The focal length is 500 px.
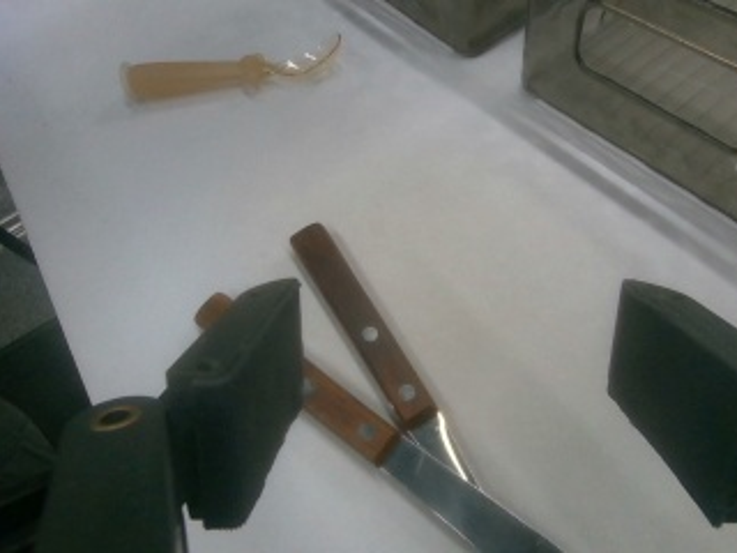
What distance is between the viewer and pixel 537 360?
18.1cm

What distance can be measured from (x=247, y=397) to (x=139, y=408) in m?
0.014

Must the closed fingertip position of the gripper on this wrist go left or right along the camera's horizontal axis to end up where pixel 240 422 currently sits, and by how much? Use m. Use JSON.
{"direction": "left", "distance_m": 0.036}

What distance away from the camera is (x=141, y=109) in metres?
0.301

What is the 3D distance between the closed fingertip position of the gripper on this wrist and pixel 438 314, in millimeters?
88

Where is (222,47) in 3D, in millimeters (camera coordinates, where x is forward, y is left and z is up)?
(320, 90, 143)

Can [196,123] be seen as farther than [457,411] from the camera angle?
Yes

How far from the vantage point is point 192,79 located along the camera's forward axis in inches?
11.57

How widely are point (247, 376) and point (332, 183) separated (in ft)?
0.598

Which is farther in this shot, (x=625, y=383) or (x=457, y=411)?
(x=457, y=411)

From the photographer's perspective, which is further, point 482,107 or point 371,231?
point 482,107

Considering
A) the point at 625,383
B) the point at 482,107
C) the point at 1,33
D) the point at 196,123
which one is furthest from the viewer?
the point at 1,33

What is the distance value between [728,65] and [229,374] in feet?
0.604

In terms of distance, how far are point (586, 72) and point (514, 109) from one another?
0.144ft

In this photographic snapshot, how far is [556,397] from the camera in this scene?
172 millimetres

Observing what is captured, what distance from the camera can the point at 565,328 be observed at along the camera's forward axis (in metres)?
0.185

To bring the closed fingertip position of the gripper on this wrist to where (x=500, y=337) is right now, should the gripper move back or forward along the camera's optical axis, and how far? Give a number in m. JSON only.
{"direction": "forward", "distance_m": 0.077}

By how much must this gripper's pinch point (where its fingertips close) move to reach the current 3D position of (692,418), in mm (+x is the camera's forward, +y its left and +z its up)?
(-38, -32, -16)

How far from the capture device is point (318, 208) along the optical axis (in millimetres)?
238

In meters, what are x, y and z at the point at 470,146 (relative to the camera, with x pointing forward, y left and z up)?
(0.242, -0.050, 0.064)

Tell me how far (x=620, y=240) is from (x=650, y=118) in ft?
0.169

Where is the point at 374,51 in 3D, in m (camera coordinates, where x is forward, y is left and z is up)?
(0.293, -0.004, 0.131)

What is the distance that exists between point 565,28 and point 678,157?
0.236 ft

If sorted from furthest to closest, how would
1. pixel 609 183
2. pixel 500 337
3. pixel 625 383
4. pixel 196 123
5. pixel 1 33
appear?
pixel 1 33 > pixel 196 123 > pixel 609 183 > pixel 500 337 > pixel 625 383

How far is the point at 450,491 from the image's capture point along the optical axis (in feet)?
0.516

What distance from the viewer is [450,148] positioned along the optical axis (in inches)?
9.55

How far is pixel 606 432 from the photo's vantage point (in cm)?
16.3
